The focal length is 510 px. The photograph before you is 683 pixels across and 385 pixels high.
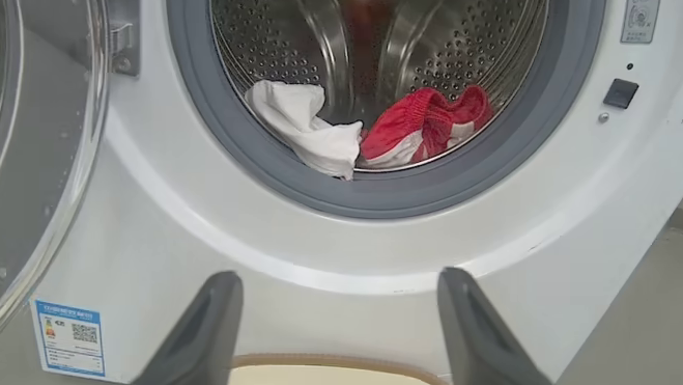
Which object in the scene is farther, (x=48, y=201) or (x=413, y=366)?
(x=413, y=366)

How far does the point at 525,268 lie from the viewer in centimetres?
48.2

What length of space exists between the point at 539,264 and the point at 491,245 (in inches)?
1.89

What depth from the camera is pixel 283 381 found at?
0.523 metres

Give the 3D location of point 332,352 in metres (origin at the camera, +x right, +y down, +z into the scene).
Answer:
(-0.010, 0.175, 0.538)

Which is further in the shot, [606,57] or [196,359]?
[606,57]

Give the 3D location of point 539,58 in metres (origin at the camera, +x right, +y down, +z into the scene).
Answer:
(0.164, -0.110, 0.428)

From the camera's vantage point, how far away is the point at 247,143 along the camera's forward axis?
0.450 metres

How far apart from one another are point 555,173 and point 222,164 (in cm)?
29.8

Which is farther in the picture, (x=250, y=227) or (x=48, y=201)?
(x=250, y=227)

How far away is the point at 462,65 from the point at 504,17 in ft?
0.276

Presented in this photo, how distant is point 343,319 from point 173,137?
0.801ft

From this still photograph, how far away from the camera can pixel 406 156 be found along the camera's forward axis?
0.542 metres

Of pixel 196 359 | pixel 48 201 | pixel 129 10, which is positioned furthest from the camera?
pixel 129 10

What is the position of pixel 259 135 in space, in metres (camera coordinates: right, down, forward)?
(-0.078, -0.053, 0.482)

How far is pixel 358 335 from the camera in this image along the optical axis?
0.526 m

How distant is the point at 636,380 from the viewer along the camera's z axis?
0.814m

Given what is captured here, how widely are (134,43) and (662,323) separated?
3.473ft

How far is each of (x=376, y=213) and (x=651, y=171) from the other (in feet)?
0.786

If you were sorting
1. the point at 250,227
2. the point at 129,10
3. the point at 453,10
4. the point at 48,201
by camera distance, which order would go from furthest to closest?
the point at 453,10 > the point at 250,227 > the point at 129,10 > the point at 48,201

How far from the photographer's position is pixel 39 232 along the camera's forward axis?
259 mm

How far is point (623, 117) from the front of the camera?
42.9cm

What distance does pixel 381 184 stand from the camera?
49.2 centimetres
